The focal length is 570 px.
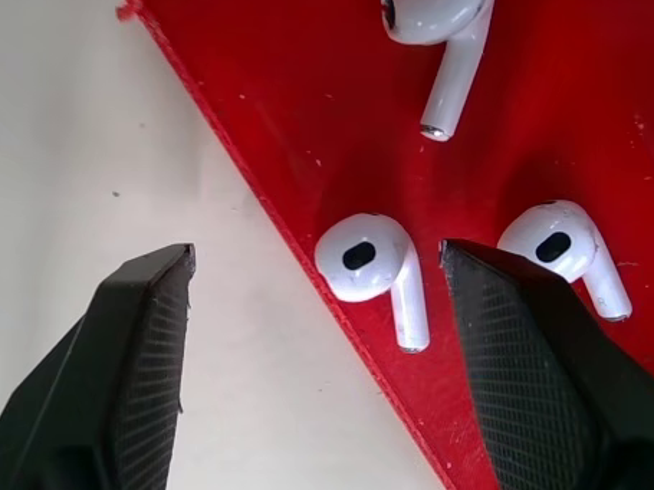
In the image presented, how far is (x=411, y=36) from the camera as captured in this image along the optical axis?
0.101 meters

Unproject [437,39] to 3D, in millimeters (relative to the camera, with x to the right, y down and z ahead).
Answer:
(20, -37, 102)

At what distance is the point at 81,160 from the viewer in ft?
0.401

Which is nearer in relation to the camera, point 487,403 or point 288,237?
point 487,403

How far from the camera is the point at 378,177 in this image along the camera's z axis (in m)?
0.122

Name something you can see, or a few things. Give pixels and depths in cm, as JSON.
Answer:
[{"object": "earbud", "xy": [371, 259], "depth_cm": 11.1}]

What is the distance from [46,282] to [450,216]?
0.309 feet

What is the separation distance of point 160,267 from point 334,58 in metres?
0.057

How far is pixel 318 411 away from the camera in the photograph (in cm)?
14.2

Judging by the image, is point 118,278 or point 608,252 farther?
point 608,252

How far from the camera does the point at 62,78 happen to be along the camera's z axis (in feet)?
0.379

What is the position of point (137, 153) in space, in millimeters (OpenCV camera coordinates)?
(-41, -20, 121)

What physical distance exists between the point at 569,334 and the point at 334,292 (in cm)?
5.3

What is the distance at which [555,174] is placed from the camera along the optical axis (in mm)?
125

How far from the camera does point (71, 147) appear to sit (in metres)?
0.121

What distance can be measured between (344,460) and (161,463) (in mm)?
74

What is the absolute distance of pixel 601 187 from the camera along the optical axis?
0.127m

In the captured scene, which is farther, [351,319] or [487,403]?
[351,319]
